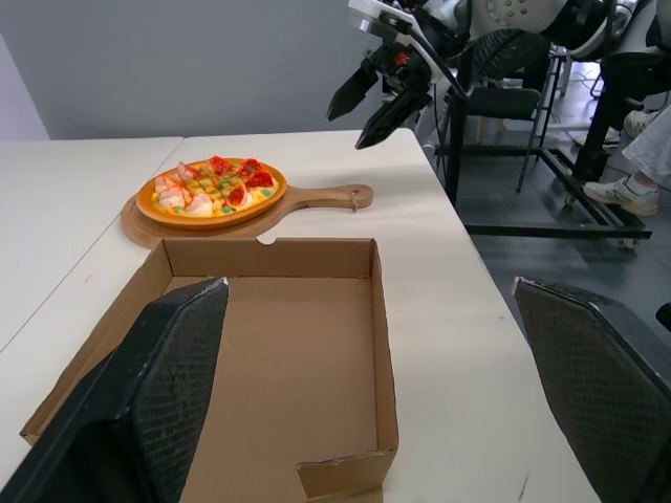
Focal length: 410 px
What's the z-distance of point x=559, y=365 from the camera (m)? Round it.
Roughly 0.08 m from the viewpoint.
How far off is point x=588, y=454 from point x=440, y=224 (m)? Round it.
I get 0.40 m.
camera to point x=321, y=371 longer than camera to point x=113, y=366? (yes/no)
yes
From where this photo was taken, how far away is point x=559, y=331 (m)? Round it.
Point x=559, y=331 sits about 0.08 m away.
